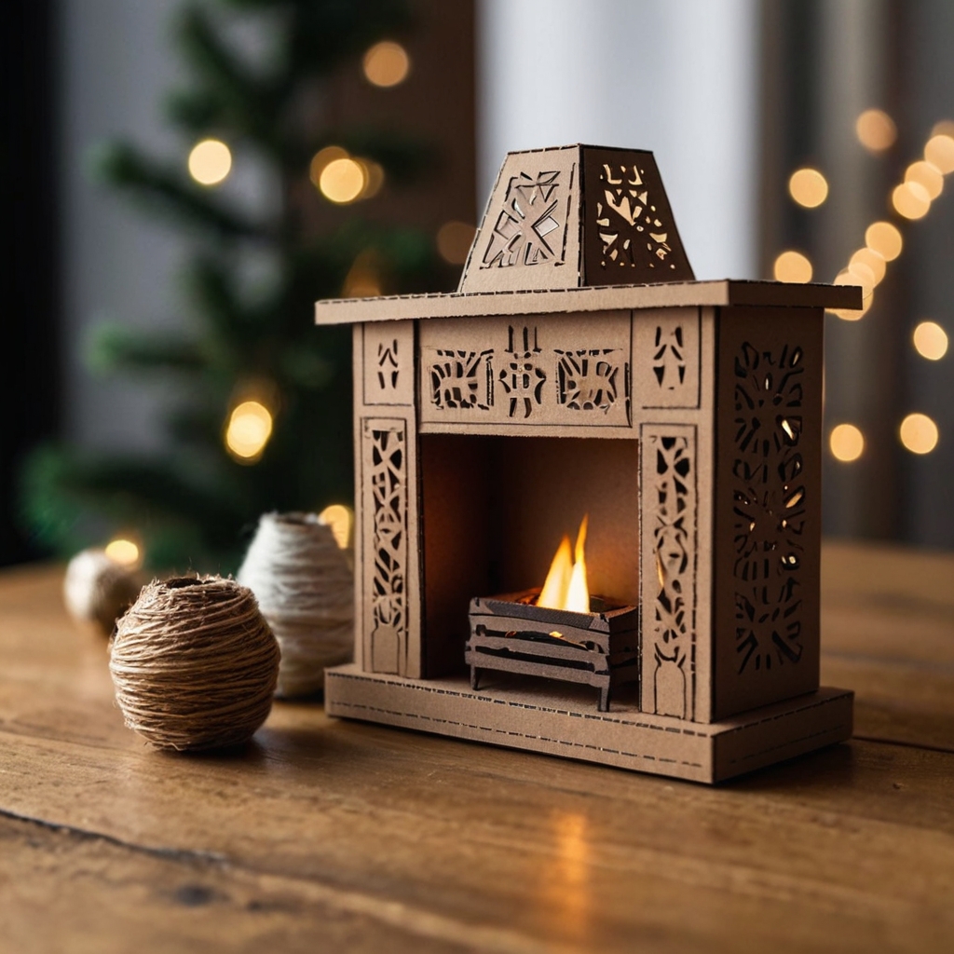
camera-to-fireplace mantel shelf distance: 76.4 cm
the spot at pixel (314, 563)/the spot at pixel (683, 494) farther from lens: the spot at pixel (314, 563)
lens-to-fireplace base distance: 77.9 cm
